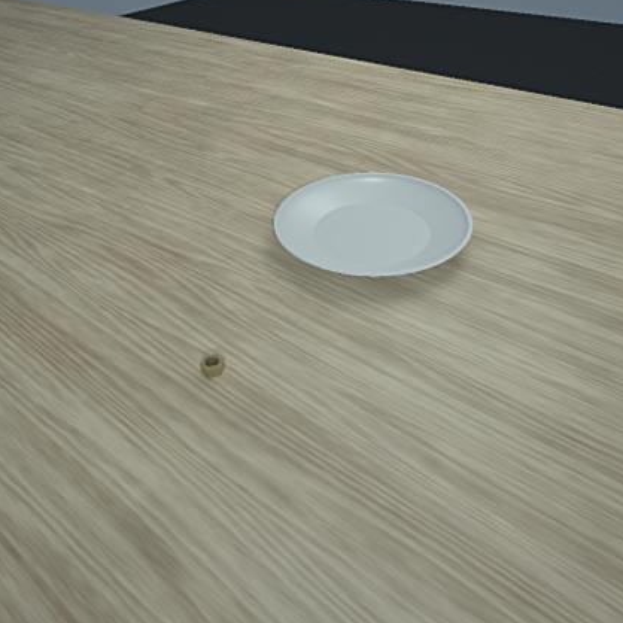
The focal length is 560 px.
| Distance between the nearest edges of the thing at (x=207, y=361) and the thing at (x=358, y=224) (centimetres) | 10 cm |
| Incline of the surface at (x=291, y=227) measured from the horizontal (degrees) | 26° |
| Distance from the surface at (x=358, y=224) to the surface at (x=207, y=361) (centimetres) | 19 cm |
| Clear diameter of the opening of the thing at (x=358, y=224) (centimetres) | 15 cm |
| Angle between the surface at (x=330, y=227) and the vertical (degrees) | 90° |
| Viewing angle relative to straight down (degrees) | 49° |
